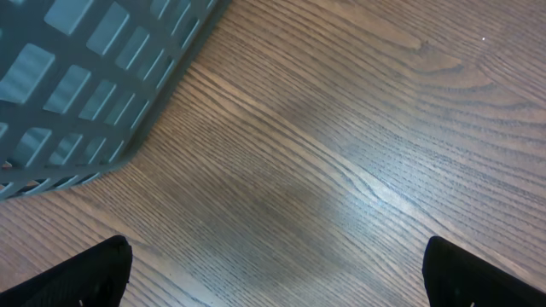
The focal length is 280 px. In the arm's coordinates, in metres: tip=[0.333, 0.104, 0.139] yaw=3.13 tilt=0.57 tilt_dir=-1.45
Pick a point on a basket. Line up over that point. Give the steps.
Basket: at (97, 55)
Spot straight below the gripper: (287, 211)
Gap right in the picture ≈ -0.092 m
Gap up in the picture ≈ 0.088 m
Picture right, in the arm's axes = (cos(yaw), sin(yaw)) = (cos(3.13), sin(3.13)) = (-1.000, 0.012)
Picture up, in the arm's axes = (-sin(yaw), cos(yaw)) = (-0.012, -1.000)
Move = gap right × picture right + gap up × picture up = -0.092 × (-1.000, 0.012) + 0.088 × (-0.012, -1.000) = (0.091, -0.089) m
Goal = tip + move = (0.333, 0.104) + (0.091, -0.089) = (0.424, 0.015) m
Distance to move = √(0.091² + (-0.089)²) = 0.127 m
Lined up before moving (within 0.02 m)? 0.127 ≥ 0.02, so no
